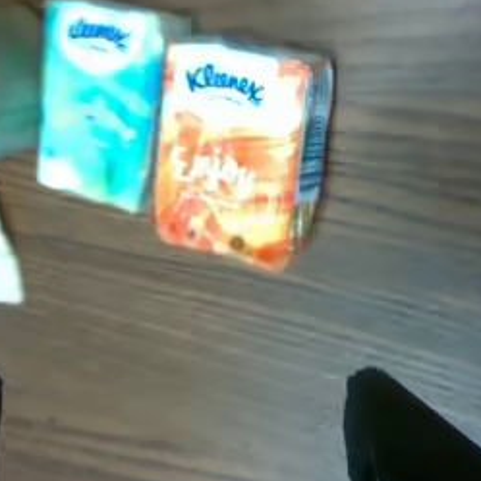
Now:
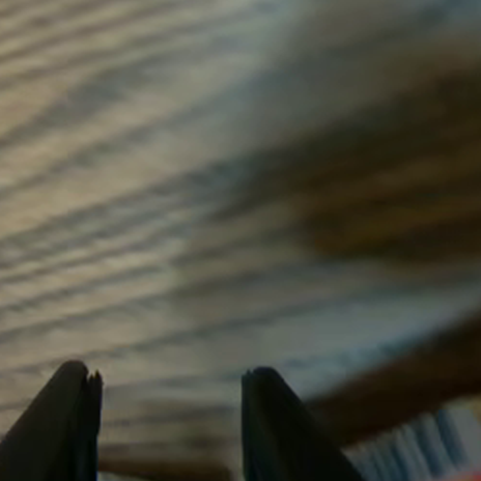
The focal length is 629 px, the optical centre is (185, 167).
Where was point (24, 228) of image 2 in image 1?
out of view
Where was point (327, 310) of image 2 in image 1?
out of view
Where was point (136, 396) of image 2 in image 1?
out of view
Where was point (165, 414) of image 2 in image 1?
out of view
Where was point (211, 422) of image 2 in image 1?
out of view
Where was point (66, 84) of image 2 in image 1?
out of view
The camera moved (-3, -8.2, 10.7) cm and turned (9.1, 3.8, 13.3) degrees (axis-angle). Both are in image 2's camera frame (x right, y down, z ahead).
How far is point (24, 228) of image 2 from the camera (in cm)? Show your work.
In image 1: out of view, so can't triangulate
Depth: about 14.2 cm
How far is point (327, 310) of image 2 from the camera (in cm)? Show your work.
In image 1: out of view, so can't triangulate
Depth: about 12.0 cm
